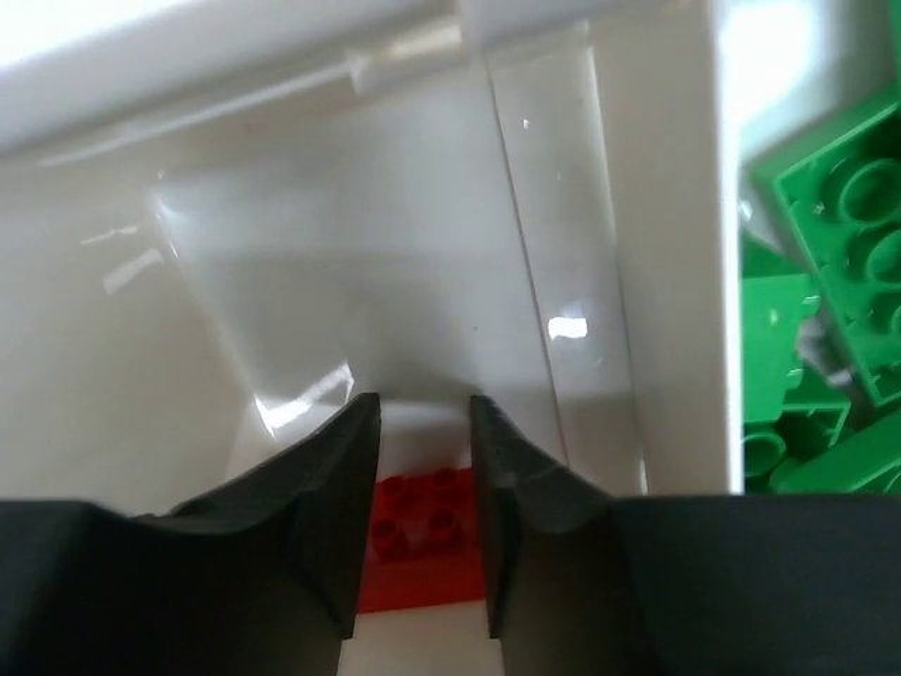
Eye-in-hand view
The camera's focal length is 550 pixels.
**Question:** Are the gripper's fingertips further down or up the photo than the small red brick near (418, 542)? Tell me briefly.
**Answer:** In the photo, the gripper's fingertips appear further up.

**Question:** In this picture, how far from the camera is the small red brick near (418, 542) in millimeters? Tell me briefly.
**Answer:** About 143 millimetres from the camera.

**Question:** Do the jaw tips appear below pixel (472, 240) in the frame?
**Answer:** Yes.

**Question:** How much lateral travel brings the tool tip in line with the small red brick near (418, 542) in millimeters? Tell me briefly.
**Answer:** Best guess: 3 millimetres to the left.

